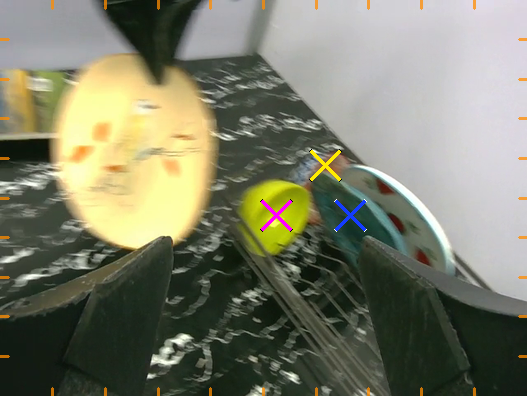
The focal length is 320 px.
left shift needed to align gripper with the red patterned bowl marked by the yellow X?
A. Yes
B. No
B
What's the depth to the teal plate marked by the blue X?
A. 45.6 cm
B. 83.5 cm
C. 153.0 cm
A
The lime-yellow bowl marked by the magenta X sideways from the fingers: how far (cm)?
Right 1.7 cm
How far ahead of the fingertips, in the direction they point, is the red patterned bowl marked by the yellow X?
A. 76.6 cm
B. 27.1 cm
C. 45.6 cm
B
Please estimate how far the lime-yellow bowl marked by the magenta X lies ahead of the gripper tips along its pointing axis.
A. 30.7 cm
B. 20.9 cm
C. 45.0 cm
B
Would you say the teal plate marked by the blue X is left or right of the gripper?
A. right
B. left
A
